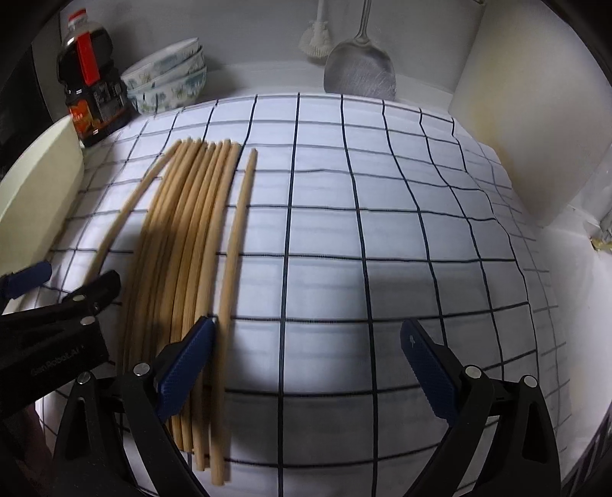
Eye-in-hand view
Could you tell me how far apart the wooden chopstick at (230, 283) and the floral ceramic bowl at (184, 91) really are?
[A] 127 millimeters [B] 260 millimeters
B
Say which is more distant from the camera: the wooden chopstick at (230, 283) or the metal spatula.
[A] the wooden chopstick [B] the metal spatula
B
